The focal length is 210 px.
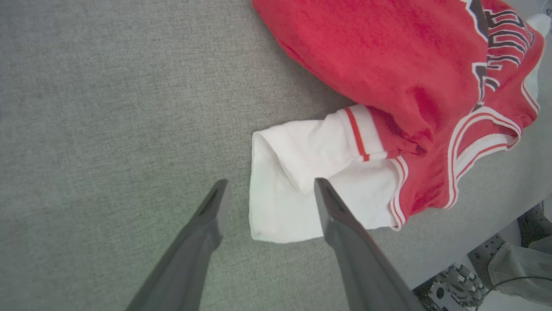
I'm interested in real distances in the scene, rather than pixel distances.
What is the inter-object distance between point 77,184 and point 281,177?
0.126m

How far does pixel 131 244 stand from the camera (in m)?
0.127

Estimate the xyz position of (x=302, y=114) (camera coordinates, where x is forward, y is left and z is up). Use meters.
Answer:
(0.162, -0.021, 0.027)

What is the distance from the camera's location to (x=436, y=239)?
203 mm

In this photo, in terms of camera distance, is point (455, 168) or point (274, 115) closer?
point (274, 115)

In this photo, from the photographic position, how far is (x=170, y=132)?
0.451 feet

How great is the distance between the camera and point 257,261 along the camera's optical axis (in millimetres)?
149

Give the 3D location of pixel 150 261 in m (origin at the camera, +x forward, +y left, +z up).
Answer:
(0.129, 0.078, -0.070)

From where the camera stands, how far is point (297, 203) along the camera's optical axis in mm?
149

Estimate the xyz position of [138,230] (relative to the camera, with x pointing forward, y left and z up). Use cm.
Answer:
(12.8, 8.5, -5.0)

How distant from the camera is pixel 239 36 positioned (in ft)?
0.512

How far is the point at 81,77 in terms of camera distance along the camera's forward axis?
0.128 m

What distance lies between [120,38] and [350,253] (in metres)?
0.181

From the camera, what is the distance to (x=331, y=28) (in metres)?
0.132

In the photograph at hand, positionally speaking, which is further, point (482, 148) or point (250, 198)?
point (482, 148)

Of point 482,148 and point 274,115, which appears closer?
point 274,115

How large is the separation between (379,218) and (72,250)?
0.210m

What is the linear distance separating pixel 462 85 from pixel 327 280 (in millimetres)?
172

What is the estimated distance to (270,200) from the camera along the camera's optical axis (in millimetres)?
147

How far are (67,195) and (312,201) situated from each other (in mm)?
154

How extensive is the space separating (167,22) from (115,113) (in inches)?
2.86
